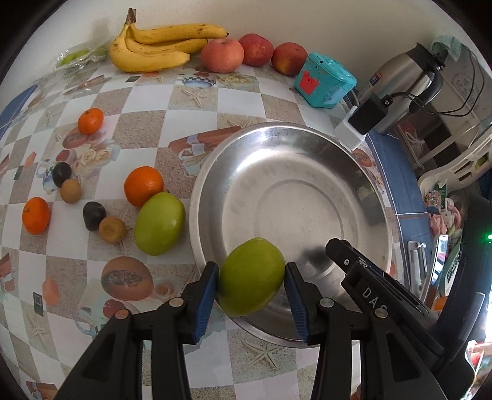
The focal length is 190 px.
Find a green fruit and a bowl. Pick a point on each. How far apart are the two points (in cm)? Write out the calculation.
Green fruit: at (251, 277), depth ≈ 9.2 cm
Bowl: at (200, 215), depth ≈ 13.8 cm
Difference in the image plane ≈ 4.9 cm
Depth difference = 13.8 − 9.2 = 4.6 cm
Straight-line distance = √(difference in the image plane² + depth difference²) = √(4.9² + 4.6²) = 6.7 cm
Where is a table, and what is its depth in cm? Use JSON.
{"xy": [148, 148], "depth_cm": 17.3}
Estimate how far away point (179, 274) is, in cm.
14.7
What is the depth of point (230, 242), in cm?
16.6
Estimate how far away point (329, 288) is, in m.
0.18
